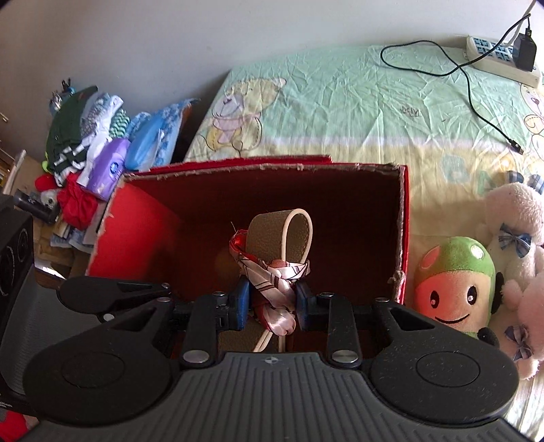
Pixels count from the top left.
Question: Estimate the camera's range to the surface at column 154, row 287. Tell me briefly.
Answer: The surface at column 154, row 287 is at a depth of 167 millimeters.

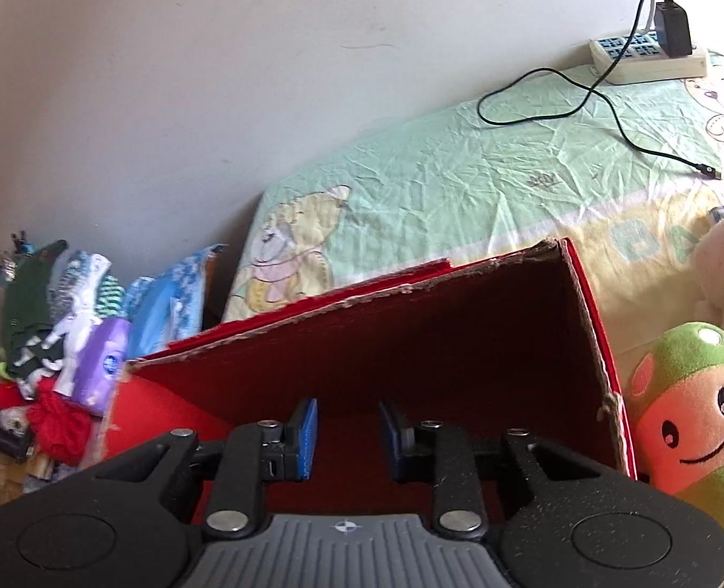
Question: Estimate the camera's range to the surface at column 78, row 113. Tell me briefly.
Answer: The surface at column 78, row 113 is at a depth of 492 millimeters.

